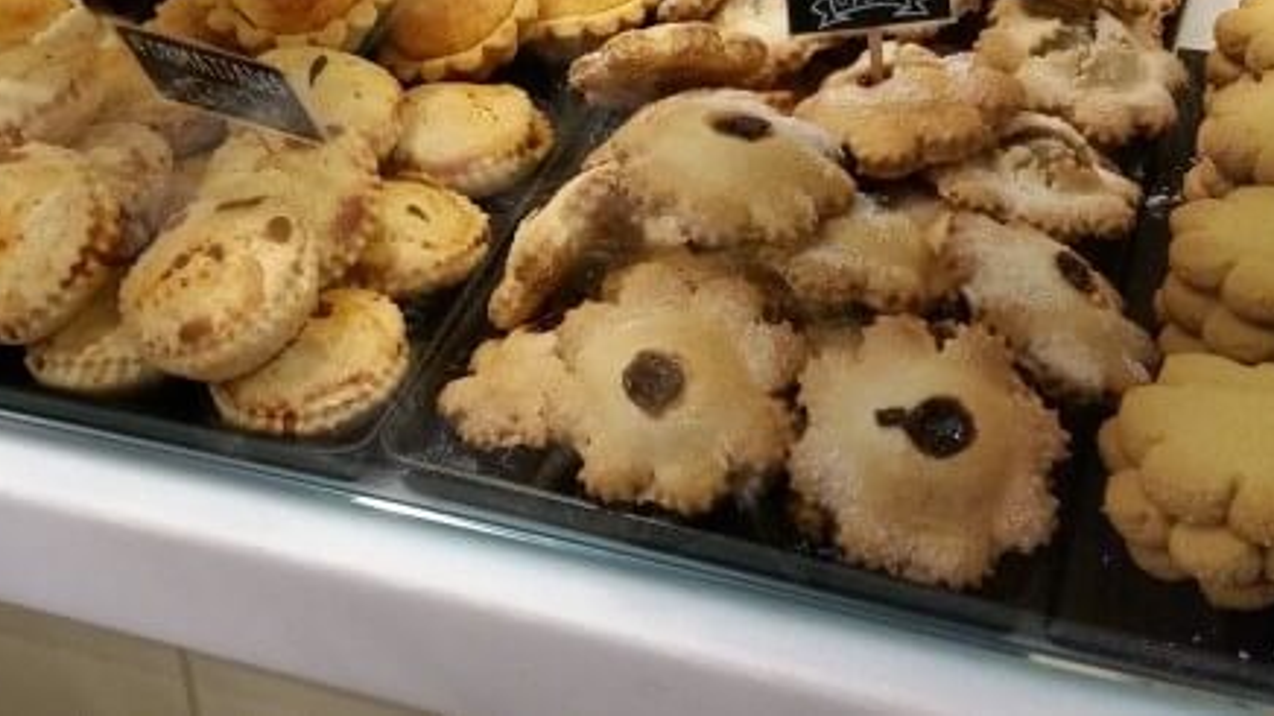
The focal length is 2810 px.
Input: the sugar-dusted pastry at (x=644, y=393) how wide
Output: 81 mm
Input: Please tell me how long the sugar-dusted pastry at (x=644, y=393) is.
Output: 121 mm
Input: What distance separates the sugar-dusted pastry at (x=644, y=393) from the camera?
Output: 950 mm
